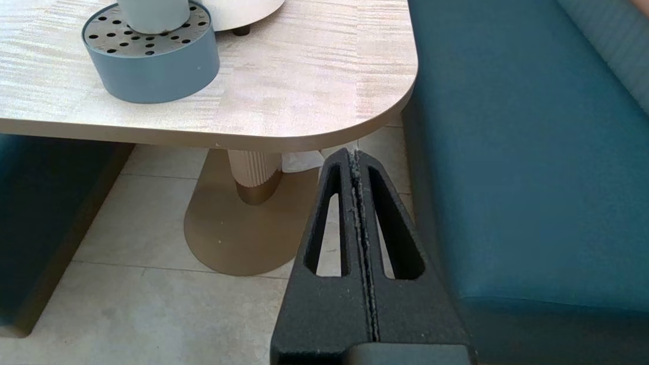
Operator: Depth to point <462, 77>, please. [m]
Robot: 0.940 meters
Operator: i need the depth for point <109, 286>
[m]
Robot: 1.006 meters
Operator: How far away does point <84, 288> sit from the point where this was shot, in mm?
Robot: 998 millimeters
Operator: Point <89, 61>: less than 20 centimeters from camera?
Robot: no
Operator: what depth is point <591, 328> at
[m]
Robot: 0.642 meters
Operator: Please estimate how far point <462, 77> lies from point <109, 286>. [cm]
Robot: 107.4 centimeters
